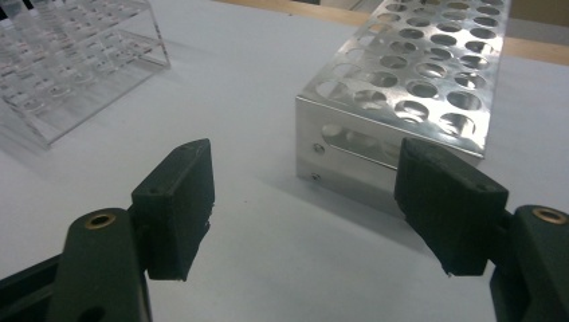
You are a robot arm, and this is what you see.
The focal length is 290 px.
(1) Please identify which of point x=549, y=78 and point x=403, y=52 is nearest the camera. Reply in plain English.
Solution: From the camera's viewpoint, the closer of point x=549, y=78 and point x=403, y=52 is point x=403, y=52.
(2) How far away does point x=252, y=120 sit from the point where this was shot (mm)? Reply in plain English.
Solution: In camera coordinates, point x=252, y=120 has a depth of 272 mm.
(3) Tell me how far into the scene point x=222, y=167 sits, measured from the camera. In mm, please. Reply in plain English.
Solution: Relative to the camera, point x=222, y=167 sits at a depth of 235 mm.
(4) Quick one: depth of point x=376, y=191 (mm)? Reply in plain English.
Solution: The distance between the camera and point x=376, y=191 comes out to 191 mm.
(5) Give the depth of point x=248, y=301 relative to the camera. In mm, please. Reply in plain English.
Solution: The camera is separated from point x=248, y=301 by 166 mm.
